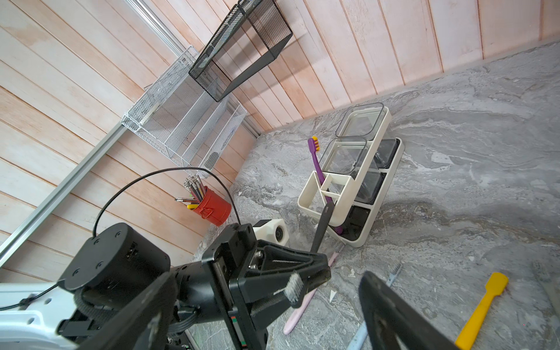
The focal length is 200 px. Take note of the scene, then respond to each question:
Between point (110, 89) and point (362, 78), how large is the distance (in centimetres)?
81.8

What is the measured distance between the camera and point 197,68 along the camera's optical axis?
0.65 metres

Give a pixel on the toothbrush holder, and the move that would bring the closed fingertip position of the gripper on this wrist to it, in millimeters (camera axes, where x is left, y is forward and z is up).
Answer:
(348, 187), offset (-130, 222, 28)

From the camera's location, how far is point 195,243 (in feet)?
2.66

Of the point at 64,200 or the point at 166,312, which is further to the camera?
the point at 64,200

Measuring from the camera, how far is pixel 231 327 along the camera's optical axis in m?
0.17

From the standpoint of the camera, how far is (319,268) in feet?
0.56

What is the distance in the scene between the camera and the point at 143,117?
61.1 cm

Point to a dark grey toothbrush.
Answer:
(322,228)

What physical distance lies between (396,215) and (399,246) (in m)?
0.05

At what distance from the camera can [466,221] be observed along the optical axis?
0.917 feet

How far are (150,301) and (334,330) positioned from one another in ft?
1.14

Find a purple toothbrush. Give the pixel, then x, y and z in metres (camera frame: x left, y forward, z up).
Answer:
(317, 163), at (-0.089, 0.361, 0.016)

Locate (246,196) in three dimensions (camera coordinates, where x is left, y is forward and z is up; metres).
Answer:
(0.083, 0.736, -0.083)

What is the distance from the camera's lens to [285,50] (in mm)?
635

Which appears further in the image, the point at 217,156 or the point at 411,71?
the point at 217,156

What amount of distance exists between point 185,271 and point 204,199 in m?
0.49

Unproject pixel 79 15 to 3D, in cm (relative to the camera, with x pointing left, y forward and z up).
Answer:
(60.1, 62.0, 46.8)

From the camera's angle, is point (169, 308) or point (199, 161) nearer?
point (169, 308)

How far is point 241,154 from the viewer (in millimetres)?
934
